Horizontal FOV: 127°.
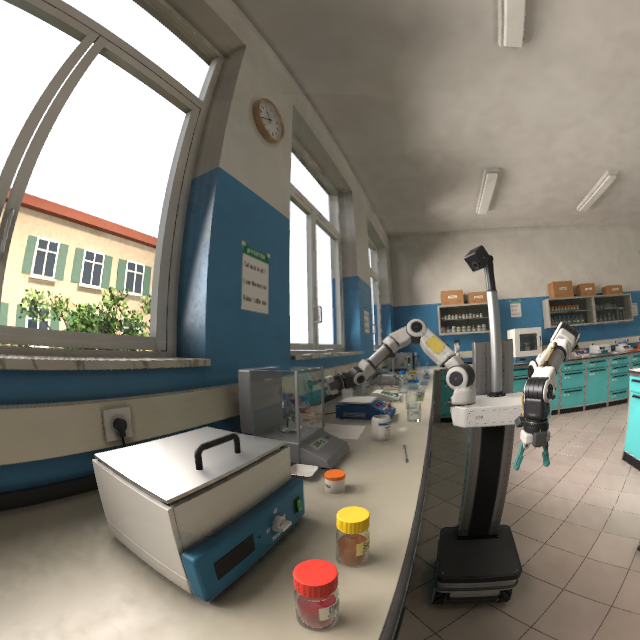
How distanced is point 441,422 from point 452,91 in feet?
14.639

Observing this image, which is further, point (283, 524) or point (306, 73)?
point (306, 73)

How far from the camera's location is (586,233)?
3836 millimetres

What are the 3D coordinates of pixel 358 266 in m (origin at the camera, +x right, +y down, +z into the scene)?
(0.422, -0.586, 3.101)

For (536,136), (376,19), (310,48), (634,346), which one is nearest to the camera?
(376,19)

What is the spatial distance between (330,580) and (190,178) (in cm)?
143.1

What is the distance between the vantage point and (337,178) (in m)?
2.879

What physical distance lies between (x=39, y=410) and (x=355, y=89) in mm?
2828

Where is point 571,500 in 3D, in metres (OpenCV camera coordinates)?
(1.906, 1.368, 1.270)

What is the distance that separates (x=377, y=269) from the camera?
509.6cm

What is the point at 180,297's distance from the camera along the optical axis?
1.065 metres

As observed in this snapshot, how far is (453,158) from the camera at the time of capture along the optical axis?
281.8 centimetres

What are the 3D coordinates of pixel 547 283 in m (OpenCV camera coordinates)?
(4.266, -0.684, 4.198)

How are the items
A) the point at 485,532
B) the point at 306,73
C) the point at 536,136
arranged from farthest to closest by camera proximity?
the point at 536,136 > the point at 306,73 > the point at 485,532

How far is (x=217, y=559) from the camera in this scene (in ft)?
0.924

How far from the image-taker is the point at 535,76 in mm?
1324

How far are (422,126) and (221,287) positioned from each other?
265.0 cm

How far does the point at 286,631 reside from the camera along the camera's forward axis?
8.27 inches

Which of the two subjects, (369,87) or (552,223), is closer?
(369,87)

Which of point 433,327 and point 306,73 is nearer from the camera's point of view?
point 306,73

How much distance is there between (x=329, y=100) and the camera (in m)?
2.070

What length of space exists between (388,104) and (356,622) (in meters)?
3.081

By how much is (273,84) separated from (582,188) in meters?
4.500
